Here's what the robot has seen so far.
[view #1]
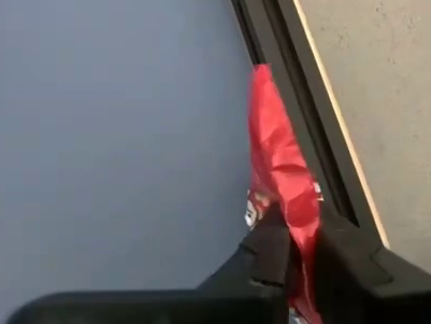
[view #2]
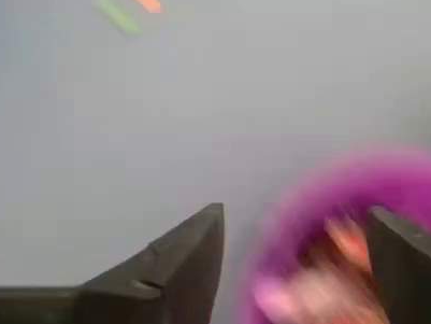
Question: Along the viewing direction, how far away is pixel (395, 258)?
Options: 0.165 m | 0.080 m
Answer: 0.080 m

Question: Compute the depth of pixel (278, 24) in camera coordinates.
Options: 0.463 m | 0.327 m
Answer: 0.327 m

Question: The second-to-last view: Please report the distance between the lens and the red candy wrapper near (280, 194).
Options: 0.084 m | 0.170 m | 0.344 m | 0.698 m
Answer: 0.084 m

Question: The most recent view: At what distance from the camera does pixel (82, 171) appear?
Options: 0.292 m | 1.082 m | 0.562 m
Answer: 0.292 m

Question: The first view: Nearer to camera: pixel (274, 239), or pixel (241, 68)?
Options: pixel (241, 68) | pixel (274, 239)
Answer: pixel (274, 239)

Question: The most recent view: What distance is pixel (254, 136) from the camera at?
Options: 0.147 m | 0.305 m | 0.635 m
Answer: 0.305 m

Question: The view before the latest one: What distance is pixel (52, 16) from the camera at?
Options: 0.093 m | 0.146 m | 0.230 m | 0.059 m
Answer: 0.146 m

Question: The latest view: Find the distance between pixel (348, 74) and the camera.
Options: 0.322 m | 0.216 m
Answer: 0.322 m

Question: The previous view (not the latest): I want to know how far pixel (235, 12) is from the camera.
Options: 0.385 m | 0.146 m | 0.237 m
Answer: 0.146 m

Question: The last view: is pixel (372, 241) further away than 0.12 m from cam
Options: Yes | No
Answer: No

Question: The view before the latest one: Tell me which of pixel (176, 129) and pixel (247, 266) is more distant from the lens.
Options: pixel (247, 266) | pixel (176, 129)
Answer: pixel (176, 129)

